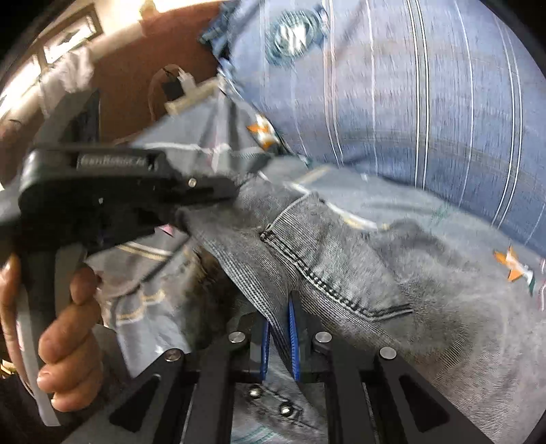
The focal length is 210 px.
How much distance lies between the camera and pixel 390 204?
0.794 feet

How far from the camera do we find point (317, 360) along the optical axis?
6.8 centimetres

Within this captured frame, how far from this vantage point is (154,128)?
386mm

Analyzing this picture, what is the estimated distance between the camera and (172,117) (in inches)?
15.90

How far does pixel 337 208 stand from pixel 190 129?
0.34 meters

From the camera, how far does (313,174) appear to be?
1.076 ft

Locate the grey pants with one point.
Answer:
(341, 259)

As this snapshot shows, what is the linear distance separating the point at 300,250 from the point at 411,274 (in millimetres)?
121

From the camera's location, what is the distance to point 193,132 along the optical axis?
14.53 inches

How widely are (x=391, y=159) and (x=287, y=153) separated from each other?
22.4 cm

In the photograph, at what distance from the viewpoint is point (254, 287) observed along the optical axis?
0.11 meters

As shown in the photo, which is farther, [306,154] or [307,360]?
[306,154]

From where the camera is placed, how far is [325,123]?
32.2cm

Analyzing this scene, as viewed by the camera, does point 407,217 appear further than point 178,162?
No

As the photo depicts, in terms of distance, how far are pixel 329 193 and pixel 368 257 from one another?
15.4 cm

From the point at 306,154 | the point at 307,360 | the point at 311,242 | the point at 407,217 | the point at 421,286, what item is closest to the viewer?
the point at 307,360

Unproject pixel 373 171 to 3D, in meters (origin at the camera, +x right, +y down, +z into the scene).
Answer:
(0.162, -0.111, 0.312)

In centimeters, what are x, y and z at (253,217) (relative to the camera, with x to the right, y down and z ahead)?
(-1.5, -1.4, 14.0)
